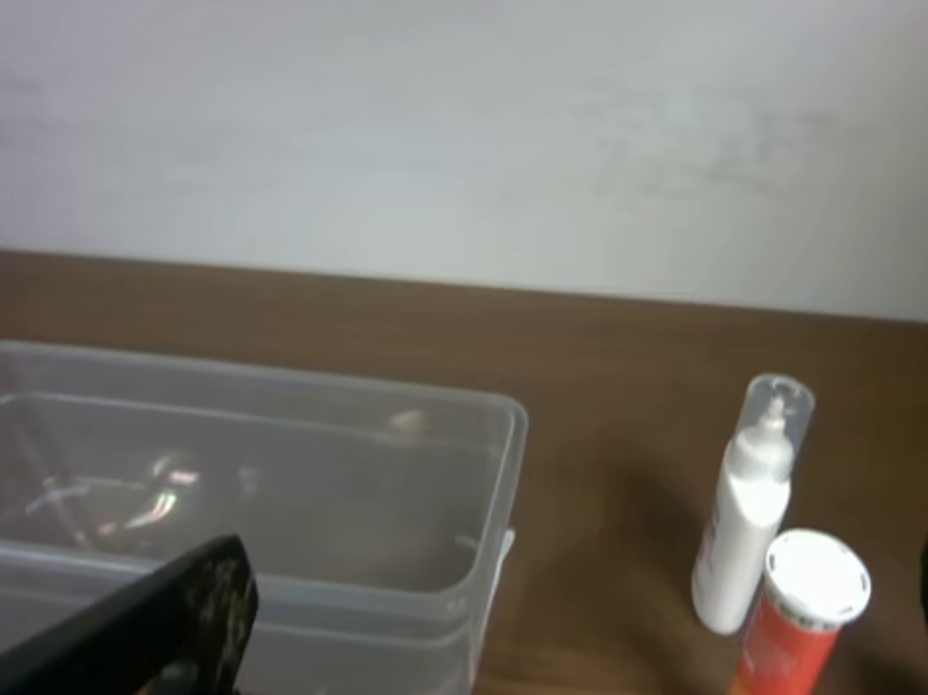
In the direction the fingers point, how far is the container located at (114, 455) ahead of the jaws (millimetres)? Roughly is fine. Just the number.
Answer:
253
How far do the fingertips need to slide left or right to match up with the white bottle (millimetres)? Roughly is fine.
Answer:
right by 88
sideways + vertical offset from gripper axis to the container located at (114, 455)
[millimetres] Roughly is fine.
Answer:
left by 276; down by 159
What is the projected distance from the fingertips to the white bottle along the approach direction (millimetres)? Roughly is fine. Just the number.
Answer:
171
